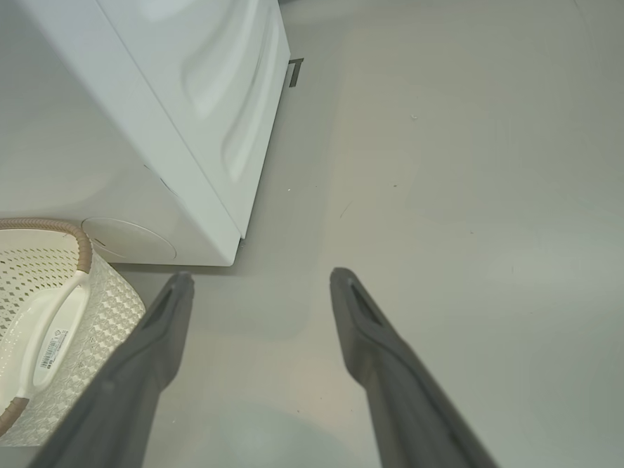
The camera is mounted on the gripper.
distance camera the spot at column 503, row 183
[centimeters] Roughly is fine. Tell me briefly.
Approximately 44 cm.
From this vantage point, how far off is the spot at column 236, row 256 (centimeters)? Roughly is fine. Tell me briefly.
I'd estimate 44 cm.
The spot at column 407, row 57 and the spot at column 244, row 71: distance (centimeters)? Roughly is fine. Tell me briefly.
Best guess: 31 cm.
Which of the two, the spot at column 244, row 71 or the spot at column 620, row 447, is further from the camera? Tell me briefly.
The spot at column 244, row 71, it's more distant.
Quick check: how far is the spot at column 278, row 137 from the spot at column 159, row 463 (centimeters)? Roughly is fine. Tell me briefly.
I'd say 45 cm.
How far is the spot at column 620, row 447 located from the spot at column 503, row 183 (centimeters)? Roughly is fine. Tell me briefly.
roughly 27 cm
